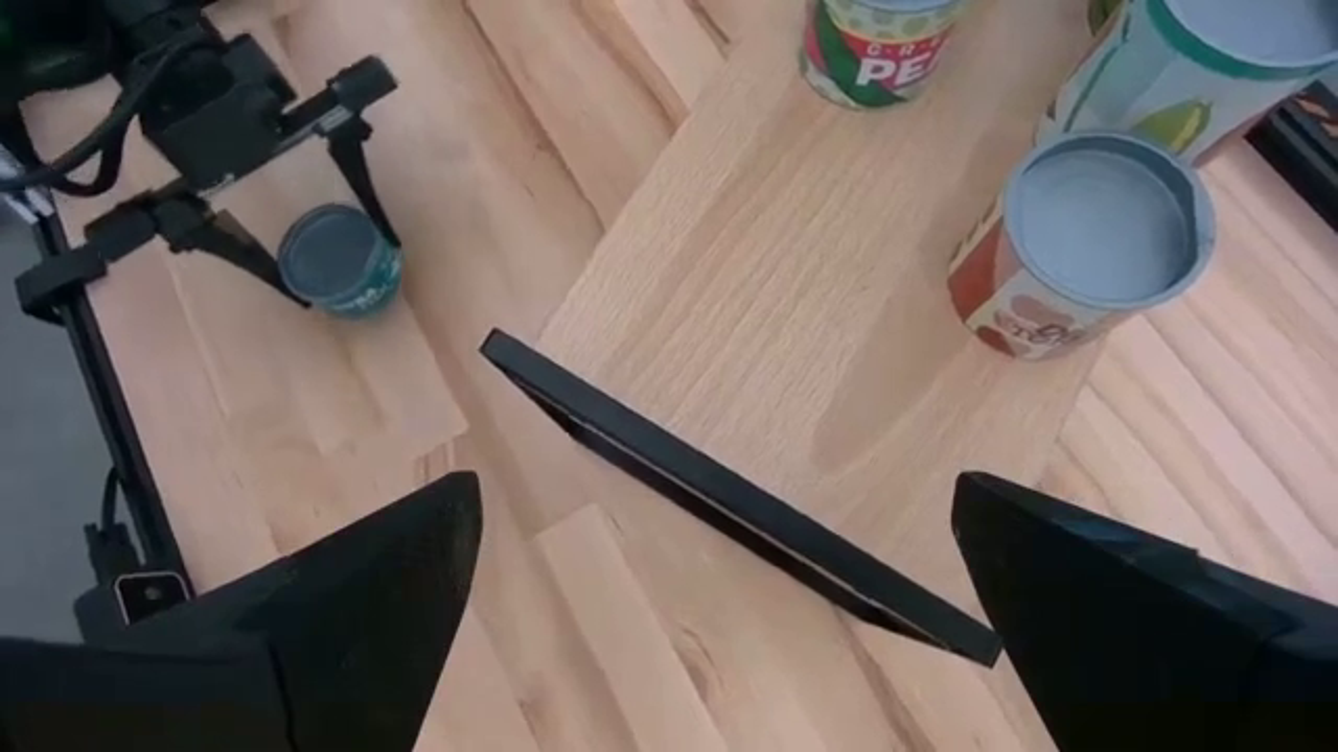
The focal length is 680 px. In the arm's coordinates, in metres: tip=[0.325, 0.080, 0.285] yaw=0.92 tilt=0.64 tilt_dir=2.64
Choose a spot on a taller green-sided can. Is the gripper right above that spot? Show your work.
Taller green-sided can: pixel (1196, 61)
Going straight down, the gripper lands at: (737, 547)
Error right in the picture ≈ 0.143 m
Error up in the picture ≈ 0.137 m
Picture right, in the arm's axes = (cos(yaw), sin(yaw)) = (cos(0.92), sin(0.92)) = (0.606, 0.796)
Picture up, in the arm's axes = (-sin(yaw), cos(yaw)) = (-0.796, 0.606)
Move = error right × picture right + error up × picture up = 0.143 × (0.606, 0.796) + 0.137 × (-0.796, 0.606) = (-0.022, 0.197) m
New position = tip + move = (0.325, 0.080) + (-0.022, 0.197) = (0.303, 0.277) m
Distance to move = √((-0.022)² + 0.197²) = 0.198 m
Lined up (within 0.02 m)? 0.198 ≥ 0.02, so no
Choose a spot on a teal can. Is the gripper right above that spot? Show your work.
Teal can: pixel (341, 264)
Going straight down, the gripper lands at: (737, 547)
Error right in the picture ≈ -0.242 m
Error up in the picture ≈ 0.170 m
Picture right, in the arm's axes = (cos(yaw), sin(yaw)) = (cos(0.92), sin(0.92)) = (0.606, 0.796)
Picture up, in the arm's axes = (-sin(yaw), cos(yaw)) = (-0.796, 0.606)
Move = error right × picture right + error up × picture up = -0.242 × (0.606, 0.796) + 0.170 × (-0.796, 0.606) = (-0.282, -0.090) m
New position = tip + move = (0.325, 0.080) + (-0.282, -0.090) = (0.043, -0.010) m
Distance to move = √((-0.282)² + (-0.090)²) = 0.296 m
Lined up (within 0.02 m)? 0.296 ≥ 0.02, so no
